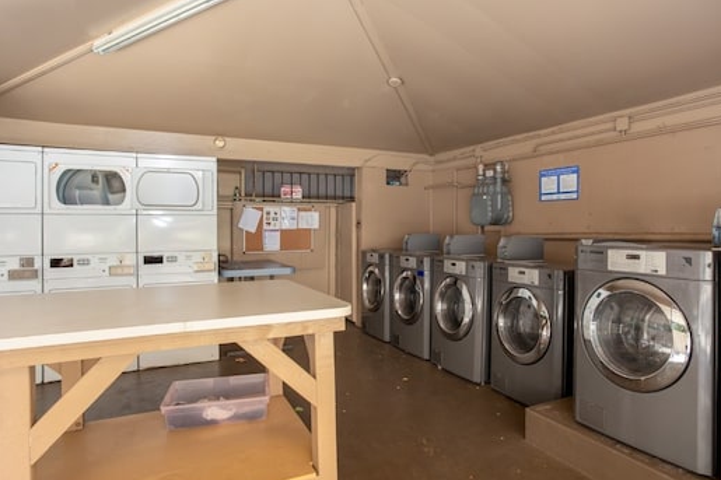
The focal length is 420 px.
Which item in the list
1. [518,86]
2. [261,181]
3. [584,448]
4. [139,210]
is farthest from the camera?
[261,181]

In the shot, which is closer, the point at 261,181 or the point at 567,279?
the point at 567,279

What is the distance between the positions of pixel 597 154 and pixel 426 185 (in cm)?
235

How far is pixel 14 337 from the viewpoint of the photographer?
139 centimetres

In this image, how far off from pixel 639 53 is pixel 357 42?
1849 millimetres

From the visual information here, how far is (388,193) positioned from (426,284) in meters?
1.71

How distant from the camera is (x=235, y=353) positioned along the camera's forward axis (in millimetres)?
4394

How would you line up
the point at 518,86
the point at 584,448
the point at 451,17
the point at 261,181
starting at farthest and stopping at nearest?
the point at 261,181 → the point at 518,86 → the point at 451,17 → the point at 584,448

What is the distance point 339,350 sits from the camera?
4.39 meters

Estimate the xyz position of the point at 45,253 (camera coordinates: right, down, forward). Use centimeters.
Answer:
(-256, 11, 356)

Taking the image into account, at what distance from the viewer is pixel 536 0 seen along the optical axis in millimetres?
2295

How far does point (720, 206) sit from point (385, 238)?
11.0 ft

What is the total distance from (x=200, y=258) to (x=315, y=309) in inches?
102

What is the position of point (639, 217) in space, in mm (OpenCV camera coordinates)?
(2172, -175, 3166)

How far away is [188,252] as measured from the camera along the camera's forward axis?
398cm

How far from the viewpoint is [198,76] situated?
3.35m

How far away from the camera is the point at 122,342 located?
1537 millimetres

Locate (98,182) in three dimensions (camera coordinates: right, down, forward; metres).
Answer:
(-2.28, -0.51, 3.78)

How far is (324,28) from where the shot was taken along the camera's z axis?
9.36 ft

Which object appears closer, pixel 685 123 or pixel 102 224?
pixel 685 123

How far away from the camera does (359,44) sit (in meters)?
3.04

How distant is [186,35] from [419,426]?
3033mm

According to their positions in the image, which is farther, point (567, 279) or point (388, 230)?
point (388, 230)
